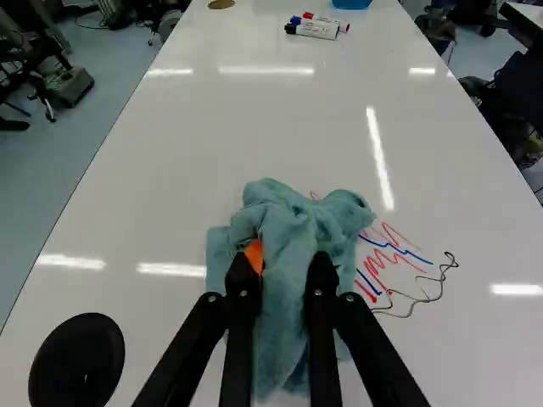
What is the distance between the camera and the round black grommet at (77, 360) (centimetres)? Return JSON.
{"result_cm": 17.1}

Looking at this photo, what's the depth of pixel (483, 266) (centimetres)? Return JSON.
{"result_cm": 20.9}

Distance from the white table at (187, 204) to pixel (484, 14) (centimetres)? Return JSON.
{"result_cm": 374.5}

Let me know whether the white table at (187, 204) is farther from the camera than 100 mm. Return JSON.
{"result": true}

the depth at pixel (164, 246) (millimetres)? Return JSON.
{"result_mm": 224}

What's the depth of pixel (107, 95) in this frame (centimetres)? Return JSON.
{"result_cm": 167.9}

